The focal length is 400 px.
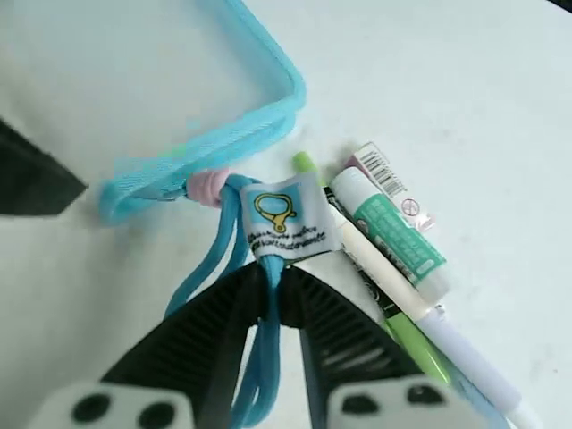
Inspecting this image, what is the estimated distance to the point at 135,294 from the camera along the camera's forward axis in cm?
18.6

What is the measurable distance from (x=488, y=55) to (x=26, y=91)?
0.297 meters

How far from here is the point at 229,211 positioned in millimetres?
151

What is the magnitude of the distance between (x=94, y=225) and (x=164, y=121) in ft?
0.220

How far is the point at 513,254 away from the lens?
234 millimetres

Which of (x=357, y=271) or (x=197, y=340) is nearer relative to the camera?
(x=197, y=340)

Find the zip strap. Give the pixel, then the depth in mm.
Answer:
[269,224], 140 mm

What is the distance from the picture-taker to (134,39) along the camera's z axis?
23.4 cm

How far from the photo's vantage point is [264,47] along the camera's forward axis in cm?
25.2

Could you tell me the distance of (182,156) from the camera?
7.93 inches

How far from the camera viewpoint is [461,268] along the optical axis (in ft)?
0.742

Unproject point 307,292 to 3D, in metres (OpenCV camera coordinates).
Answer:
(0.004, 0.023, 0.119)

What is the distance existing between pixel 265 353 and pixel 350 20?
0.765ft

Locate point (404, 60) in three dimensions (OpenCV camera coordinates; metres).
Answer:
(0.075, -0.104, 0.273)

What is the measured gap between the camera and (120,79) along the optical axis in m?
0.225

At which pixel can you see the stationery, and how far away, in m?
[393, 237], 0.200 m

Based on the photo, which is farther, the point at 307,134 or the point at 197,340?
the point at 307,134

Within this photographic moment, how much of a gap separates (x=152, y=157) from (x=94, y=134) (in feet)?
0.106

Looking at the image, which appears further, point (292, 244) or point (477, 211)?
point (477, 211)
